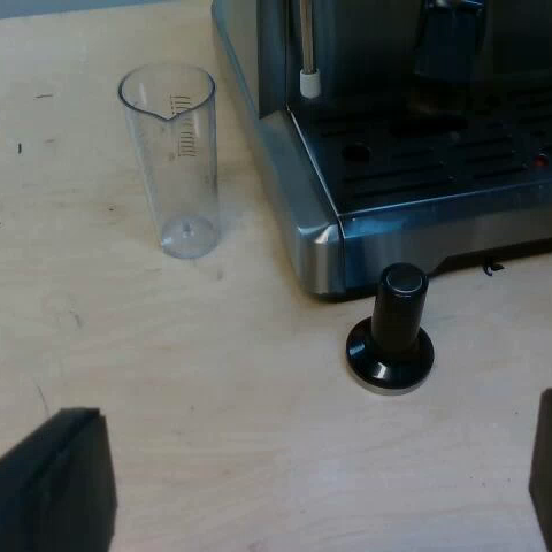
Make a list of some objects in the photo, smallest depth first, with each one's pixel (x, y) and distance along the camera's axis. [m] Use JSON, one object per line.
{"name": "black coffee tamper", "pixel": [389, 352], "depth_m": 0.376}
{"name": "clear plastic measuring cup", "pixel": [170, 106], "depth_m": 0.397}

